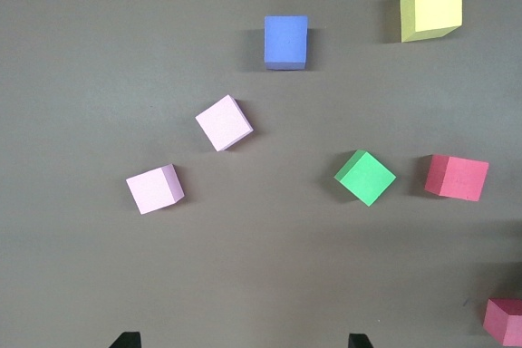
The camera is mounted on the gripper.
**Moving the green block at (363, 176) which way, left or right, would make it less off-centre in the picture?**
left

**To crop the green block at (363, 176) out of this picture while leaving the pink block at (156, 189) in, which edge, left or right, should the crop come from?**
right

**A curtain drawn sideways across the camera's view hides the pink block at (156, 189) sooner than the red block at (456, 177). Was it drawn from the right or left?**
left

